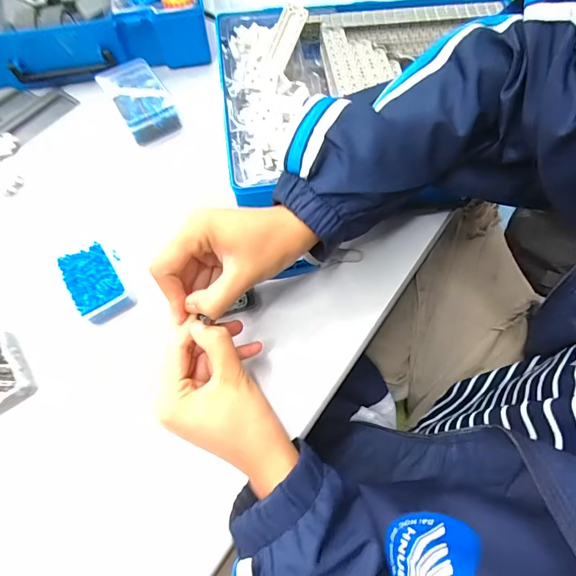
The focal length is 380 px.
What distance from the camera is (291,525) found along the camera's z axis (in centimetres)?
24.6

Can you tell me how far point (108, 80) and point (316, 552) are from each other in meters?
0.524

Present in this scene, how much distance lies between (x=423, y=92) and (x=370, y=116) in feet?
0.164

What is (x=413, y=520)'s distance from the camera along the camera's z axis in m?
0.219

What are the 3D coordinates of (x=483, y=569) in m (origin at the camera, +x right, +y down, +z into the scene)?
(0.086, 0.124, 0.166)

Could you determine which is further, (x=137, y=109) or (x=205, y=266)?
(x=137, y=109)

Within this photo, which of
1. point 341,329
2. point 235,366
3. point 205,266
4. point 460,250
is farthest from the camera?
point 460,250

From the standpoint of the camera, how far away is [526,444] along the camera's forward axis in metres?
0.191

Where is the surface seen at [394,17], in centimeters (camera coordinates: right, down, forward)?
(12.5, -31.7, 44.2)

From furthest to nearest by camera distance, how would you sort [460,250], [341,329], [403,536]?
[460,250] → [341,329] → [403,536]

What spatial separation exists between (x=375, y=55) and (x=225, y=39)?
6.69 inches

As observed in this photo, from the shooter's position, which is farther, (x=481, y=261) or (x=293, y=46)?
(x=481, y=261)

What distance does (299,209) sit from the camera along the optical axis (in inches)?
11.19

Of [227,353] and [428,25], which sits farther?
[428,25]

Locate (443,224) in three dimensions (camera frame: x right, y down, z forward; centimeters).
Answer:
(16.9, -6.9, 40.8)

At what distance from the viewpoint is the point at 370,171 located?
28.3 cm

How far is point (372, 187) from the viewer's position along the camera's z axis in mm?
281

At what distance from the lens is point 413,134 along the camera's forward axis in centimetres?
28.9

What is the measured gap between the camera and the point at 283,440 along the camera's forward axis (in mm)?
271

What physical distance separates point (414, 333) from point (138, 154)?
1.396ft

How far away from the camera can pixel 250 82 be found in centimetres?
40.0

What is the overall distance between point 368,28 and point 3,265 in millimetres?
477

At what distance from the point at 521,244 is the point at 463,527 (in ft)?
1.795
